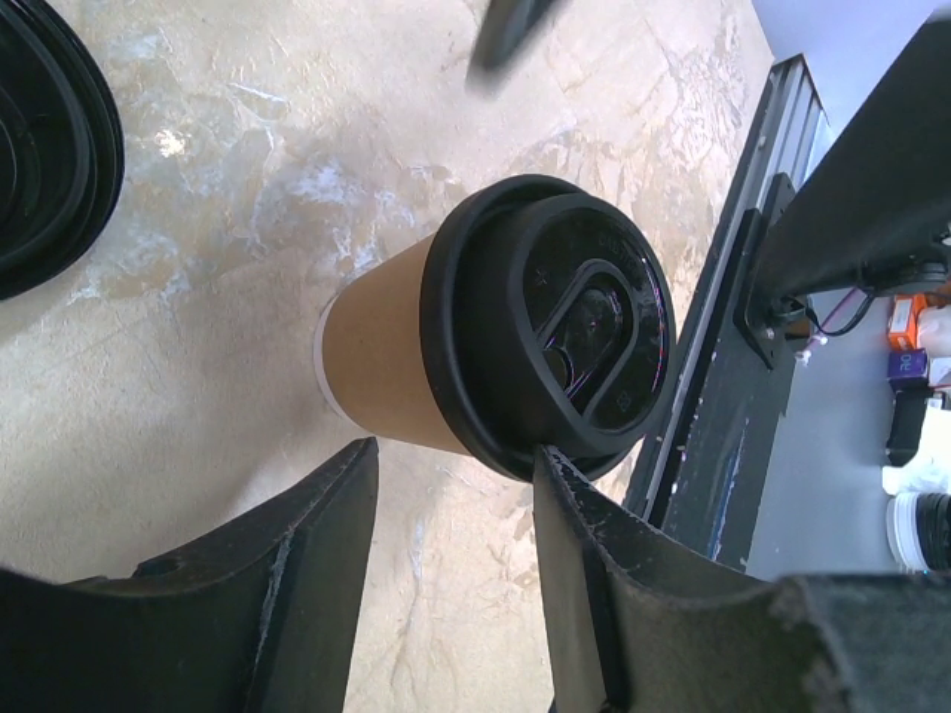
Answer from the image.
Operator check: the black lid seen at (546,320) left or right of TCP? right
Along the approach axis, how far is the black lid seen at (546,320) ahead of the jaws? ~0.9 in
